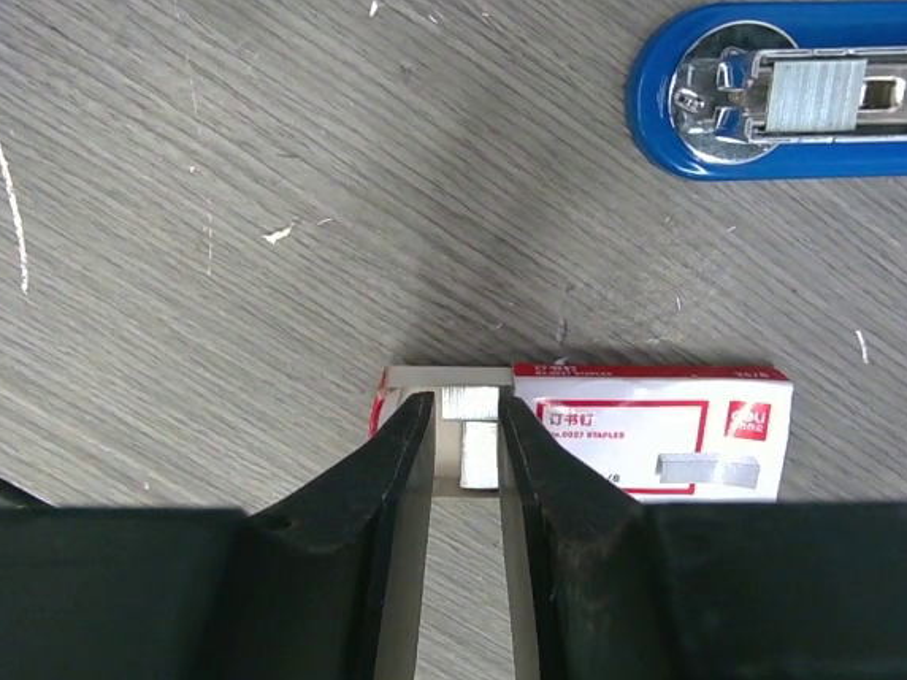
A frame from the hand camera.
How much jaw opening does the short grey metal strip at (815, 97) require? Tell me briefly.
Around 1.6cm, I'd say.
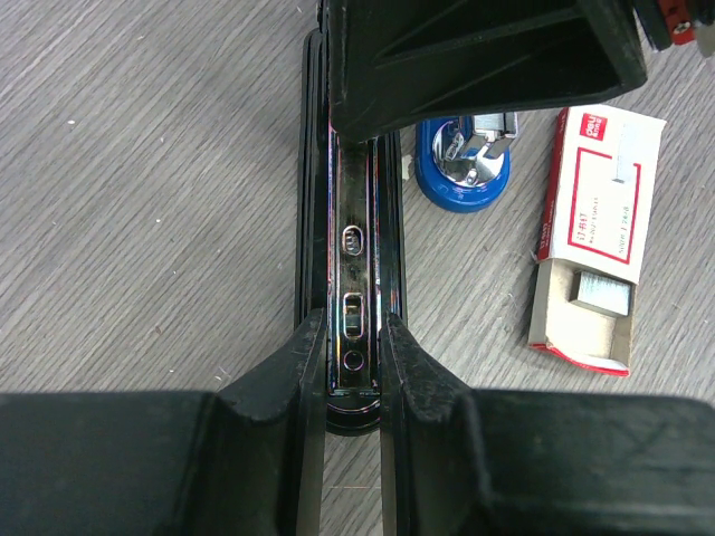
How much jaw opening does the box at (599, 195) require? Tell me briefly.
Around 3.9cm, I'd say.
